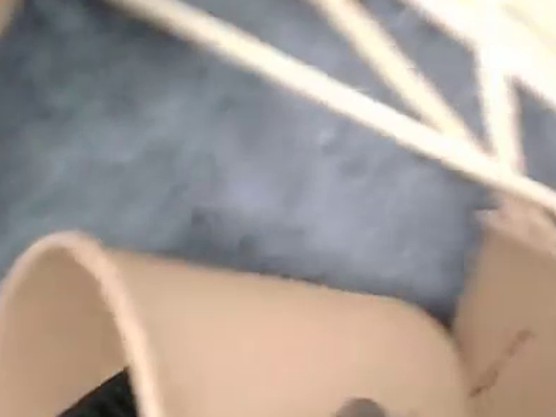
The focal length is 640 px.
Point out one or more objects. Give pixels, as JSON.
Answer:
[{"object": "paper cup", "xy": [238, 379]}]

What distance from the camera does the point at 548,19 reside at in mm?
194

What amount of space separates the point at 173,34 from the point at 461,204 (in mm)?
94

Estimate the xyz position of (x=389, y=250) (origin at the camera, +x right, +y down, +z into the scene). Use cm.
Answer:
(3.2, 1.2, 18.8)

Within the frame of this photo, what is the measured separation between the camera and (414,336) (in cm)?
16.3

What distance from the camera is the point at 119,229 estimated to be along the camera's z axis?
0.564ft

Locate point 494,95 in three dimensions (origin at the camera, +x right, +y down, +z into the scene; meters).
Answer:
(0.061, -0.032, 0.192)

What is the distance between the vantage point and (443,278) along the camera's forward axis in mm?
192

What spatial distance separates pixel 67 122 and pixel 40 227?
0.094 ft

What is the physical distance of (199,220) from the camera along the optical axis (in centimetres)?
17.6

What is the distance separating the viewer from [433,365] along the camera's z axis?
0.539ft

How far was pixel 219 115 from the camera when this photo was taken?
175 mm

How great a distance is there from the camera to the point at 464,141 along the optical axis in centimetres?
19.0

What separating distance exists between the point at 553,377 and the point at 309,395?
0.074 m

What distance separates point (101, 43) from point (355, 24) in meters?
0.069
